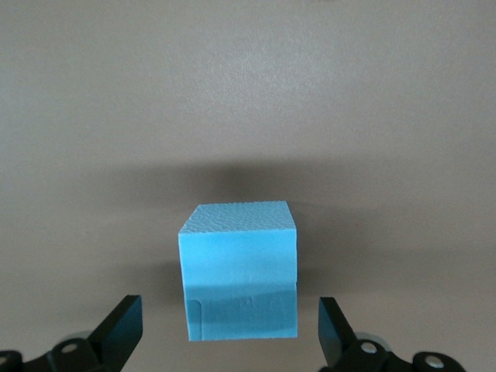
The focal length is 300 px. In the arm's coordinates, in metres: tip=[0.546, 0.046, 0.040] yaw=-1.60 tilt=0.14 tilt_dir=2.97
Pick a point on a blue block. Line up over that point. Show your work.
Blue block: at (239, 271)
Spot straight below the gripper: (231, 302)
Error right in the image ≈ 0.005 m
Error up in the image ≈ 0.026 m
Image right, in the arm's axes = (cos(yaw), sin(yaw)) = (cos(-1.60), sin(-1.60)) = (-0.029, -1.000)
Image up, in the arm's axes = (-sin(yaw), cos(yaw)) = (1.000, -0.029)
Move = error right * image right + error up * image up = 0.005 * (-0.029, -1.000) + 0.026 * (1.000, -0.029) = (0.026, -0.006) m
New position = tip + move = (0.546, 0.046) + (0.026, -0.006) = (0.572, 0.040) m
Distance to move = sqrt(0.026^2 + (-0.006)^2) = 0.027 m
Lined up before moving (within 0.02 m)? 0.027 >= 0.02, so no
